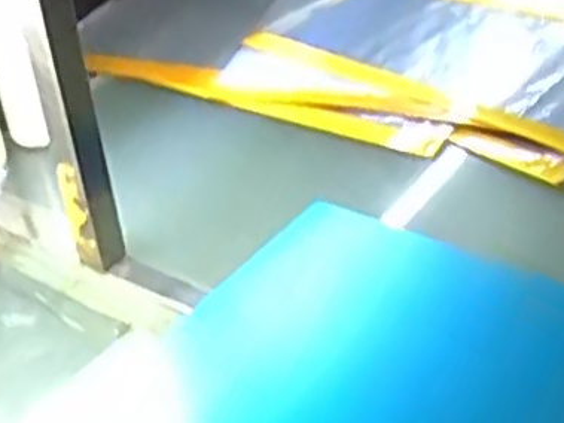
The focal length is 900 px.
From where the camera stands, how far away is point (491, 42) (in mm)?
1192

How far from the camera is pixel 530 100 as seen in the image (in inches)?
39.65

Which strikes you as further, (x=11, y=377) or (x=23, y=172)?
(x=23, y=172)

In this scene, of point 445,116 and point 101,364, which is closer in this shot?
point 101,364

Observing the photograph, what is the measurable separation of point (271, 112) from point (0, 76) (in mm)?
296

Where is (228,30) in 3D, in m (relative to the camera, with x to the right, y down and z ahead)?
(-0.079, -0.268, 1.334)

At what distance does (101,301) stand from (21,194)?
0.291 meters

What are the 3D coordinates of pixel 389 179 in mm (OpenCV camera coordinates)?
(120, -36, 1002)

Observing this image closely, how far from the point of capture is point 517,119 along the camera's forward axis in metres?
0.951

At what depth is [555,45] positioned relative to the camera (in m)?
1.153

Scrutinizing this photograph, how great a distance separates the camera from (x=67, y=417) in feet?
2.366

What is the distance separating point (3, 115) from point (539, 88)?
1.955 ft

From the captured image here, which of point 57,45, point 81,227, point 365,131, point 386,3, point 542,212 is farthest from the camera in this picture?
point 386,3

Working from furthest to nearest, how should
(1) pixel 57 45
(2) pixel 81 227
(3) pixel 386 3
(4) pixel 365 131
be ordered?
(3) pixel 386 3
(4) pixel 365 131
(2) pixel 81 227
(1) pixel 57 45

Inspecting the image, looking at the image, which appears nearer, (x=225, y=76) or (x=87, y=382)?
(x=87, y=382)

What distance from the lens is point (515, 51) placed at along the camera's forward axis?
118.1cm

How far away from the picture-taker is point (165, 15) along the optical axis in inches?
53.63

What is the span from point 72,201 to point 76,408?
170 millimetres

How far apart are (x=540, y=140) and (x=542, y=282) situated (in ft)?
0.658

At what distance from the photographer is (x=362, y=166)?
39.59 inches

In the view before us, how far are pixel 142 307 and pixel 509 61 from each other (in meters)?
0.673

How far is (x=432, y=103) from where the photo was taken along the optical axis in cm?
100.3

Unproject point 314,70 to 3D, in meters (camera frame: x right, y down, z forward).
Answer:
(0.040, -0.173, 1.101)
